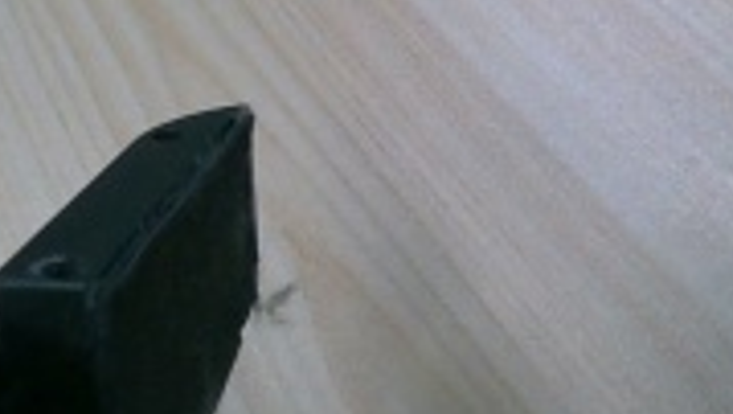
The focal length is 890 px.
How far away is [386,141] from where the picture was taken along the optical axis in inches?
5.62

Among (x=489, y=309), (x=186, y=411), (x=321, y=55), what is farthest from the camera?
(x=321, y=55)

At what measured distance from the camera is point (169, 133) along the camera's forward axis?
87 millimetres

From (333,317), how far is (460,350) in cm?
1.9

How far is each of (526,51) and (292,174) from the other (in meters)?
0.043

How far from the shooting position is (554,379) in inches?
4.72

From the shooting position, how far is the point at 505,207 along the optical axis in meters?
0.132

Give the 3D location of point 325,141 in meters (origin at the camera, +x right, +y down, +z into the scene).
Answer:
(-0.006, -0.011, 0.146)

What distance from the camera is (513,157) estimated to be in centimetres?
13.6

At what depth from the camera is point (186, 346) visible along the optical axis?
0.079 meters

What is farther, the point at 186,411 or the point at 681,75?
the point at 681,75

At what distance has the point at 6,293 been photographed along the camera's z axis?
2.60 inches

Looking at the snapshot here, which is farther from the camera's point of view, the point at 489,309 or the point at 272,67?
the point at 272,67

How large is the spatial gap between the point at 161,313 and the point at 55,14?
118mm

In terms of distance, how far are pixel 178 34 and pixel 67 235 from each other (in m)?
0.100

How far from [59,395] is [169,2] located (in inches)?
4.51

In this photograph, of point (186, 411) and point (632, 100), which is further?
point (632, 100)

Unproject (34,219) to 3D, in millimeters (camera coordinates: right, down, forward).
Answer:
(-54, 1, 154)

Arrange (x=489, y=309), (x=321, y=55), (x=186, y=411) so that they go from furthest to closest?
(x=321, y=55), (x=489, y=309), (x=186, y=411)

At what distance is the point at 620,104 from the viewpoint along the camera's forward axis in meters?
0.135

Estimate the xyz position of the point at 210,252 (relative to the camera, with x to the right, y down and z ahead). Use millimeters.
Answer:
(-14, 4, 84)

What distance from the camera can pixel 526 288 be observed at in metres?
0.126

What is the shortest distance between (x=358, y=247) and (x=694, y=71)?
59mm
